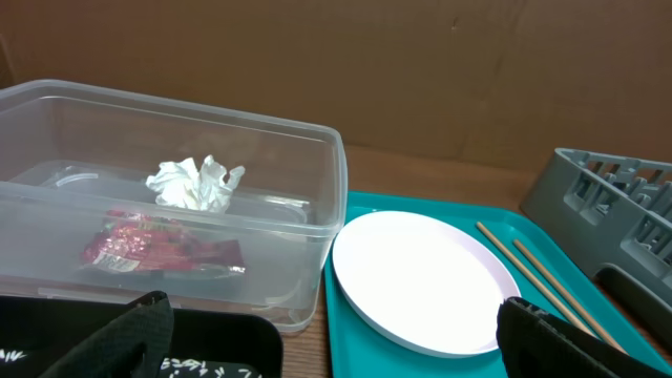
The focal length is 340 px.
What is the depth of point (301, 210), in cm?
40.5
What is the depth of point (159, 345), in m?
0.089
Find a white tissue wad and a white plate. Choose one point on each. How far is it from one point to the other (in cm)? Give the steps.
White tissue wad: pixel (194, 189), depth ~ 32.8 cm
White plate: pixel (427, 284), depth ~ 33.9 cm
Gap in the image plane ~ 24.6 cm
Depth gap = 33.9 - 32.8 = 1.1 cm
Distance = sqrt(gap in the image plane**2 + depth gap**2) = sqrt(24.6**2 + 1.1**2) = 24.6 cm
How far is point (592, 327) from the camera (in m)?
0.335
